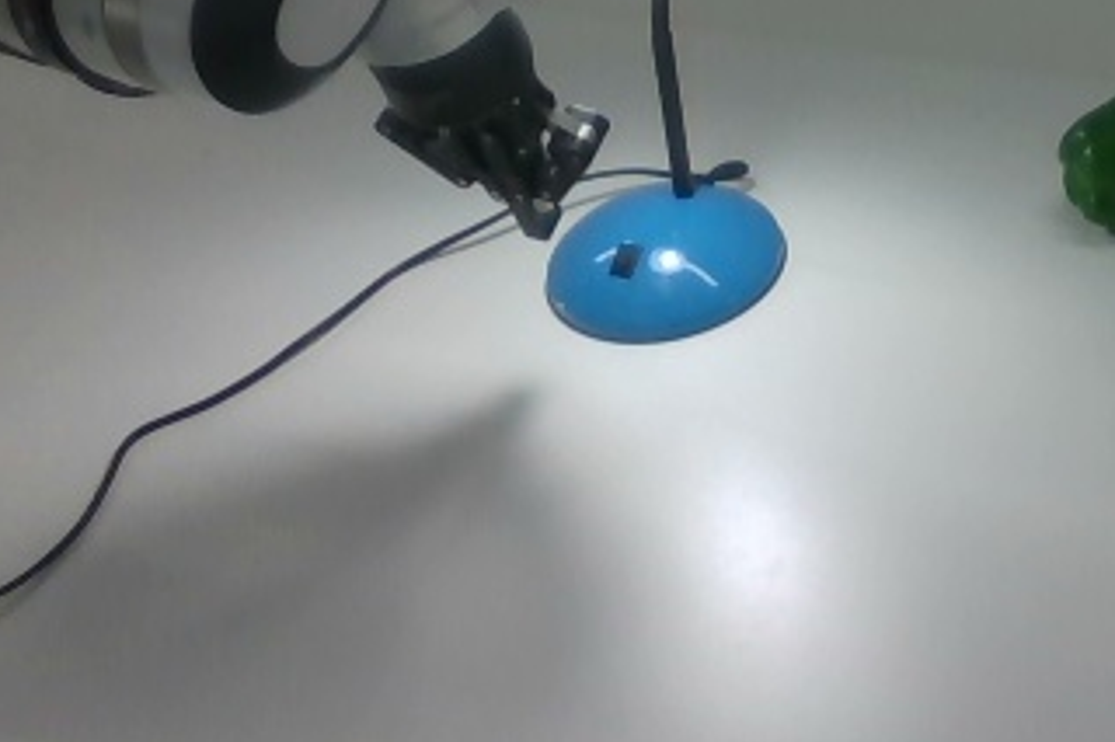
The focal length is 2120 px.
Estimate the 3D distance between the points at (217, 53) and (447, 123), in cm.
18.8
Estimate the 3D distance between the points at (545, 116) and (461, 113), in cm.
4.9
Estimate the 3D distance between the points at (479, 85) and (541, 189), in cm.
9.7
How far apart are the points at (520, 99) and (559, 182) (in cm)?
6.1
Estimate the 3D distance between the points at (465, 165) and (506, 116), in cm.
5.5
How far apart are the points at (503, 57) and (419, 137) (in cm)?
10.7
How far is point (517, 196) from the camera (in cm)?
109.2
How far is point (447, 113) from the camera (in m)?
1.004
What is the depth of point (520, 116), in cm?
103.0
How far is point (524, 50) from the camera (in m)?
1.021
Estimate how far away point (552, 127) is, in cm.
104.1
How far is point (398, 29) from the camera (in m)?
0.948
